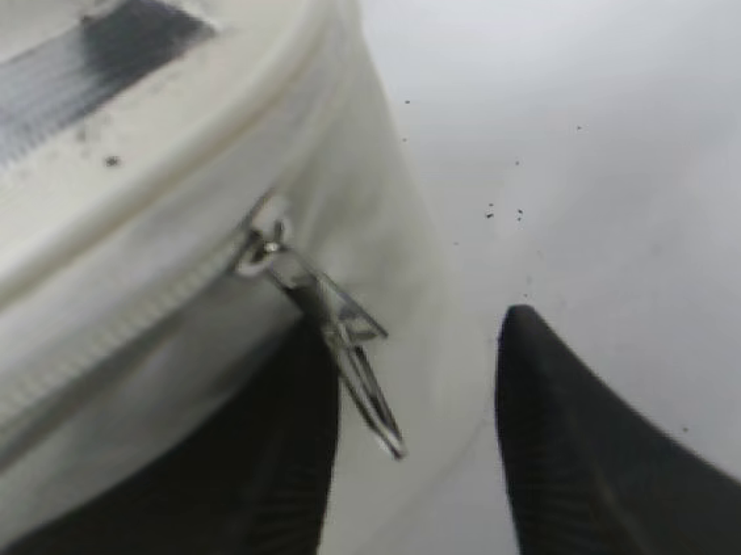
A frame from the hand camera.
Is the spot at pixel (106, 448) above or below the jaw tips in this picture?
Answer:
below
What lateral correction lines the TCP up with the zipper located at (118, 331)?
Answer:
3.4 cm to the left
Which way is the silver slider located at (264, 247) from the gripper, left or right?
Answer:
left
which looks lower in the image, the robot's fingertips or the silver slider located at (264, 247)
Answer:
the robot's fingertips
